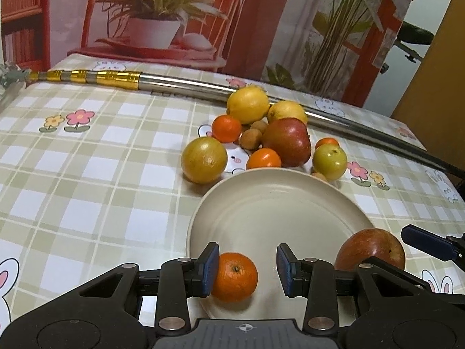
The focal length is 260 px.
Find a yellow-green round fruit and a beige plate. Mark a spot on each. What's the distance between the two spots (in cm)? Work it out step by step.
Yellow-green round fruit: pixel (205, 155), depth ≈ 23.8 cm
Beige plate: pixel (255, 210), depth ≈ 24.9 cm
Gap in the image plane ≈ 7.2 cm
Depth gap = 24.9 - 23.8 = 1.1 cm
Straight-line distance = √(gap in the image plane² + depth gap²) = √(7.2² + 1.1²) = 7.3 cm
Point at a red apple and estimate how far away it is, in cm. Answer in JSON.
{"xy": [367, 243], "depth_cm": 18.7}
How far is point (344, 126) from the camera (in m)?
0.417
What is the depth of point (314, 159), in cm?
31.0
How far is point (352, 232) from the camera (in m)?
0.259
